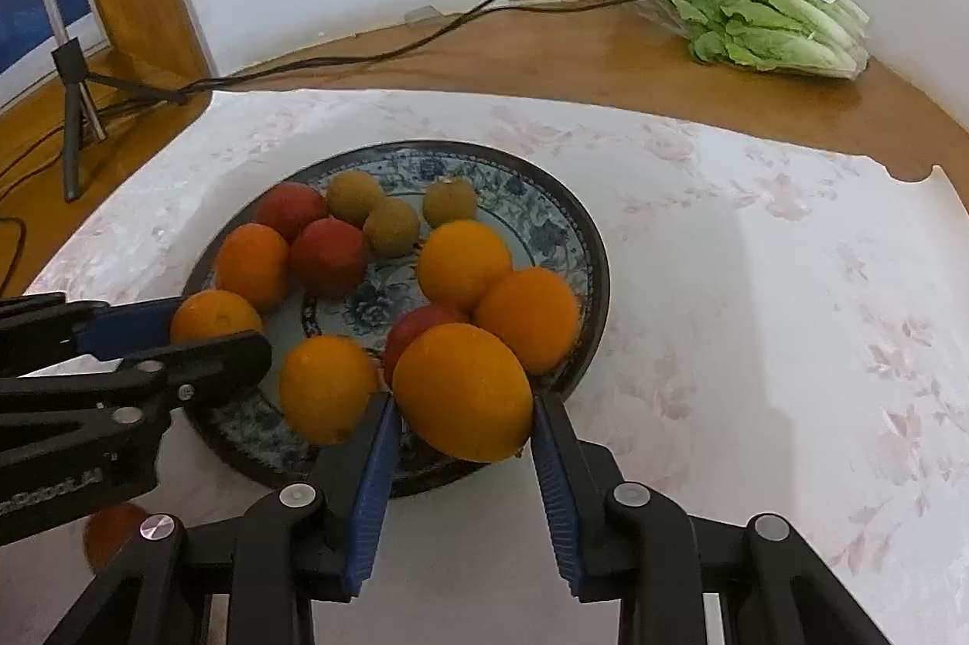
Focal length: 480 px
Q1. Imagine walking toward the camera from a point far beyond both objects along its line of sight. Which would you reach first, the larger orange at 460,390 or the red fruit at 332,250?
[A] the red fruit [B] the larger orange
A1. [A] the red fruit

Q2. With pixel rows counted downward from the top edge, which has the smaller row number, the red fruit at 332,250 or the larger orange at 460,390?
[A] the red fruit [B] the larger orange
A2. [A] the red fruit

Q3. Plotting raw top-origin pixel (x, y) centers on a standard y-up chart, which point sits nearer the chart's bottom, the red fruit at 332,250 or the larger orange at 460,390?
[A] the larger orange [B] the red fruit
A3. [B] the red fruit

